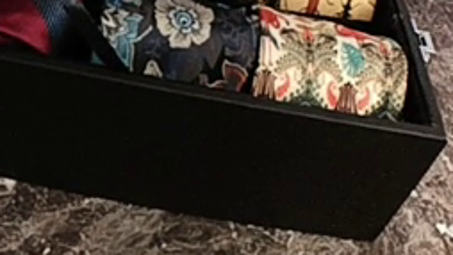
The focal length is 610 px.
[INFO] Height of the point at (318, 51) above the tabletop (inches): 2.8
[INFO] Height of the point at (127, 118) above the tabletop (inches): 2.2
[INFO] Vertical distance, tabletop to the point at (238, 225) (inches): 0.0
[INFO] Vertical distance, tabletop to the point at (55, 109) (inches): 2.1
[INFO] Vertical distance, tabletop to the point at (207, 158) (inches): 1.6
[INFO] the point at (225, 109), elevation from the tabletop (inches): 2.8
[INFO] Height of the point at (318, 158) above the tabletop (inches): 2.1
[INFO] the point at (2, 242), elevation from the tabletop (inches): 0.0
